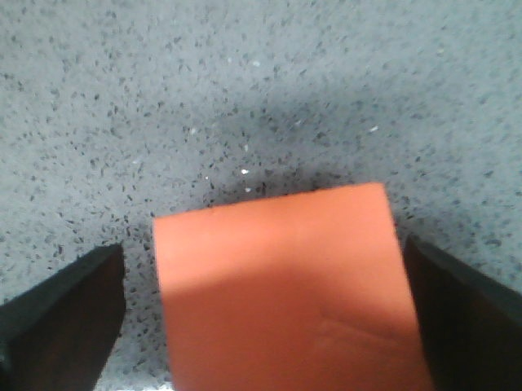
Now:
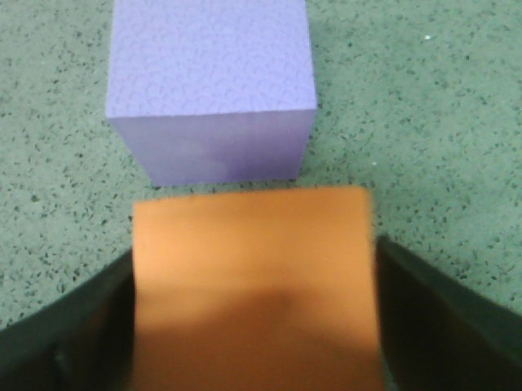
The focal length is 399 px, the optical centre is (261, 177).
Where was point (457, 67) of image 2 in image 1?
[1, 48]
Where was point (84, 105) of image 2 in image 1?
out of view
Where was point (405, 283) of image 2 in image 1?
on the gripper
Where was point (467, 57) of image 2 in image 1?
[15, 35]
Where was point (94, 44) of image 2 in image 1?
out of view
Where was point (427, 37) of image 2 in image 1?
out of view
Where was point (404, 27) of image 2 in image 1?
out of view
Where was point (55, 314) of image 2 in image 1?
on the gripper
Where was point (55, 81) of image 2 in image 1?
out of view
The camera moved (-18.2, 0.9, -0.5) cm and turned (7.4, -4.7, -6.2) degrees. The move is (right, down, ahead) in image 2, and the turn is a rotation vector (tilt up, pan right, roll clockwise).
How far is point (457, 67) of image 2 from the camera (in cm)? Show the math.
Match in image 1: (1, 48)
Lens distortion: small
Without the rotation = (1, 48) rotated by (-7.4, 4.7, 6.2) degrees = (65, 84)
Shift in x = 65 − 457 = -392 px
Pixels from centre = 65 − 261 = -196 px
Depth = (focal length × move right − pixels from centre × move ahead) ÷ shift = (399 × (-18.2) − (-196) × (-0.5)) ÷ (-392) = (-7261.8 − 98) ÷ (-392) = -7359.8 ÷ (-392) = 18.8 cm
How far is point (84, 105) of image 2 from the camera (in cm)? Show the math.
Match in image 1: out of view, so can't triangulate
Depth ≈ 18.2 cm
